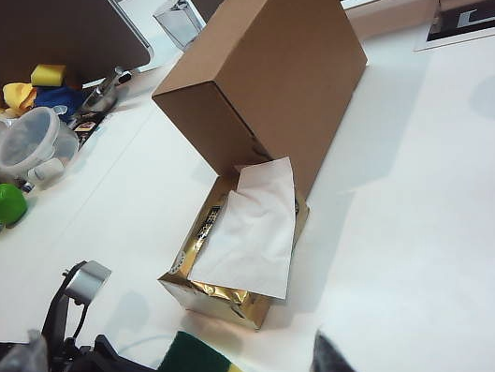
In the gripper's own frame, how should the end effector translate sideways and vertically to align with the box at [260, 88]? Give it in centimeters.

3.9 cm right, 5.8 cm down

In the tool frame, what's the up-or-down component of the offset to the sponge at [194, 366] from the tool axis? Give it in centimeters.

23.9 cm down

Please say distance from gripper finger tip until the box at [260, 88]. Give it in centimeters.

~32.6 cm

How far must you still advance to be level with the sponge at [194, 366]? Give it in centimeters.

~15.6 cm

